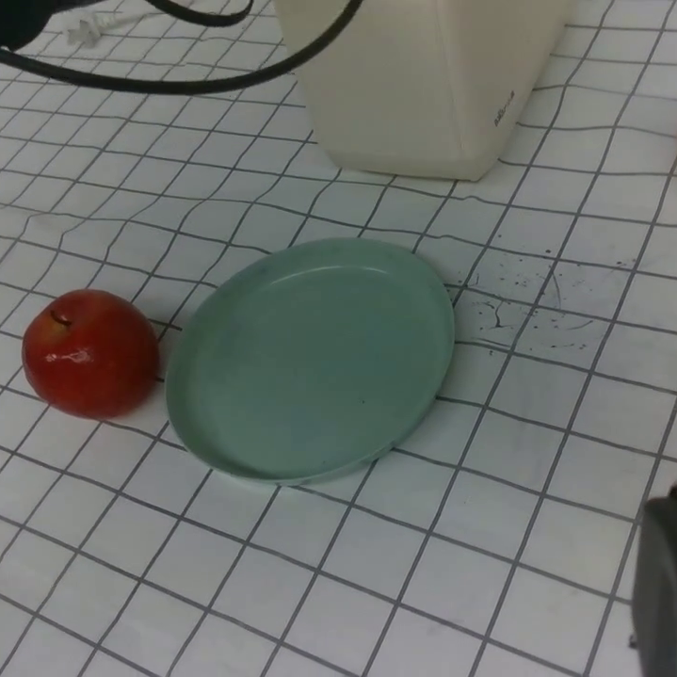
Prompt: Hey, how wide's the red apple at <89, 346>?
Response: ~8 cm

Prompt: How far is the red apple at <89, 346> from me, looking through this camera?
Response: ~52 cm

